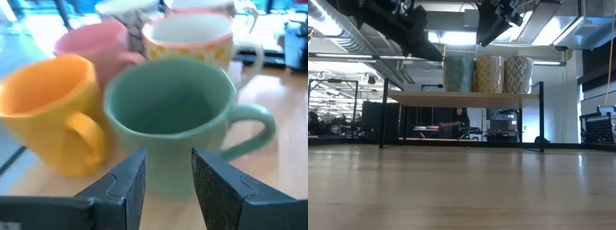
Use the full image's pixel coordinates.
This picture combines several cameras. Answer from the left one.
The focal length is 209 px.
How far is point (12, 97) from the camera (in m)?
0.179
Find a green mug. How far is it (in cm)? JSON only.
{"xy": [166, 109], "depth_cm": 18.4}
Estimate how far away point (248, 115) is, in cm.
13.7
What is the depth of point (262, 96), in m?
0.480
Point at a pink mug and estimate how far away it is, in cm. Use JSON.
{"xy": [96, 38], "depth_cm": 25.1}
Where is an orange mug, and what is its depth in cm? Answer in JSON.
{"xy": [44, 109], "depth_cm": 14.3}
